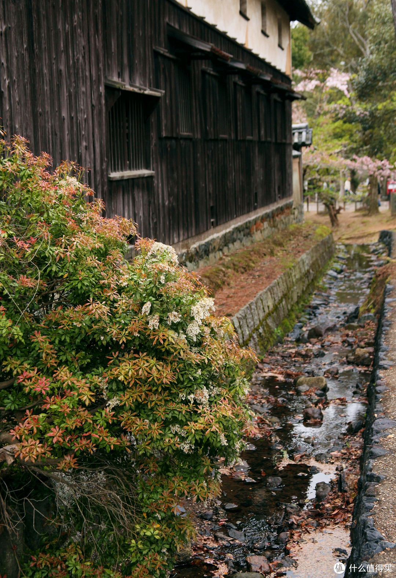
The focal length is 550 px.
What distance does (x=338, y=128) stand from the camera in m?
28.3

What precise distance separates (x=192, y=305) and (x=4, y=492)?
1.80 metres

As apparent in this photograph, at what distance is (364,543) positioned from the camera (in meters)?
3.85

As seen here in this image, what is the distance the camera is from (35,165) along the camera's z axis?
153 inches

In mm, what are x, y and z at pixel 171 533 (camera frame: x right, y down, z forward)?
(-175, 1613, 3604)

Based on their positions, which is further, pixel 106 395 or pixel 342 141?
pixel 342 141

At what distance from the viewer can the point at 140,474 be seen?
3.79 m

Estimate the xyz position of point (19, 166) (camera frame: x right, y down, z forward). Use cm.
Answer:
(-123, -85, 379)

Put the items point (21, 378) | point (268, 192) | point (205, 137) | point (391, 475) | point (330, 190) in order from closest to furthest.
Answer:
point (21, 378) < point (391, 475) < point (205, 137) < point (268, 192) < point (330, 190)

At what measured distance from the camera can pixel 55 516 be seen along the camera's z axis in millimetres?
3775

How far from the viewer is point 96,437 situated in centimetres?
329

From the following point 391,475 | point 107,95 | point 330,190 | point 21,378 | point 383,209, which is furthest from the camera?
point 383,209

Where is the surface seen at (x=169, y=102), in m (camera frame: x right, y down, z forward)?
(-0.49, -3.17, 9.28)

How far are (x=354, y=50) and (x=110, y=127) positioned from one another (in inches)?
1376

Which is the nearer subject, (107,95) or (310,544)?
(310,544)

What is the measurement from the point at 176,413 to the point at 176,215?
21.5 feet

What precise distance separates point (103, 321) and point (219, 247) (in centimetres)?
895

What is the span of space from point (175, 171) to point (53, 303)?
6.24 m

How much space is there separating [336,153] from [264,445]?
24101mm

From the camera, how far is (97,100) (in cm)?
671

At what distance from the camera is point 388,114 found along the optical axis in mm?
26453

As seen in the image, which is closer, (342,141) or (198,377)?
(198,377)

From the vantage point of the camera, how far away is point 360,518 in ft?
13.9
